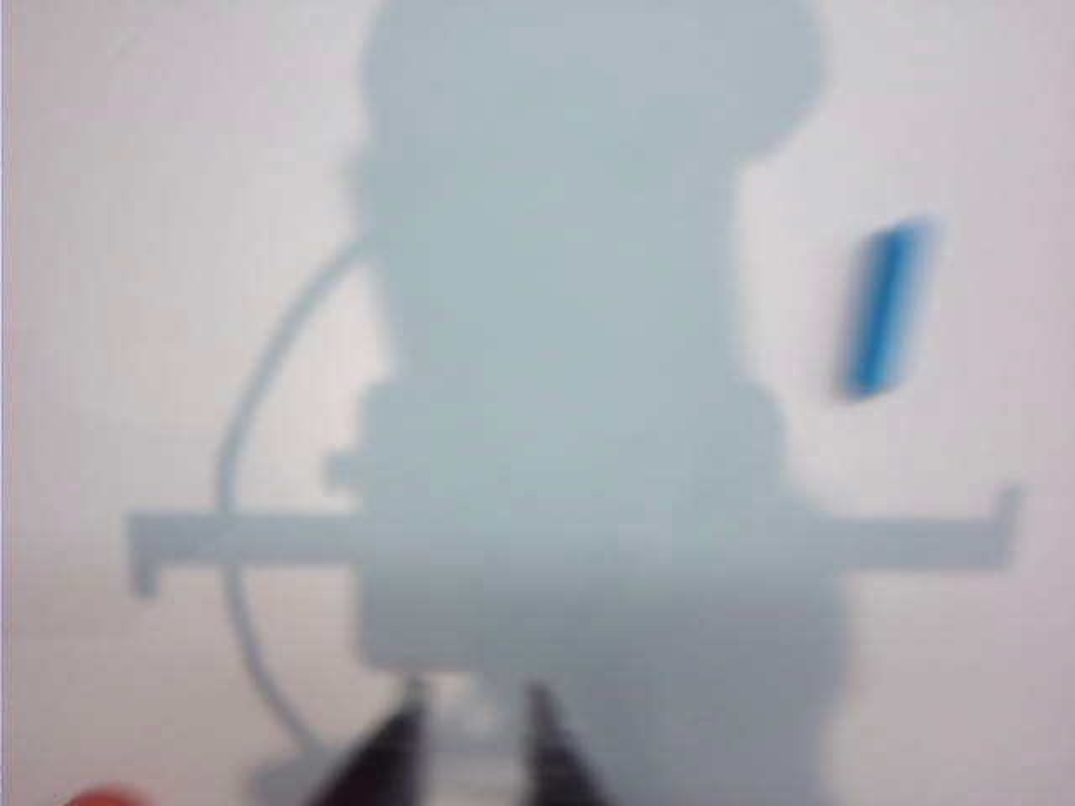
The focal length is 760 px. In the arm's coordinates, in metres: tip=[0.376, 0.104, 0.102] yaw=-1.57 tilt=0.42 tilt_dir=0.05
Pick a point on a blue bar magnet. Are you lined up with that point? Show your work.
Blue bar magnet: pixel (886, 308)
Spot straight below the gripper: (517, 534)
Gap right in the picture ≈ 0.071 m
Gap up in the picture ≈ 0.049 m
Picture right, in the arm's axes = (cos(yaw), sin(yaw)) = (cos(-1.57), sin(-1.57)) = (0.001, -1.000)
Picture up, in the arm's axes = (-sin(yaw), cos(yaw)) = (1.000, 0.001)
Move = gap right × picture right + gap up × picture up = 0.071 × (0.001, -1.000) + 0.049 × (1.000, 0.001) = (0.049, -0.071) m
New position = tip + move = (0.376, 0.104) + (0.049, -0.071) = (0.425, 0.033) m
Length of the move = √(0.049² + (-0.071)²) = 0.086 m
Lined up (within 0.02 m)? 0.086 ≥ 0.02, so no
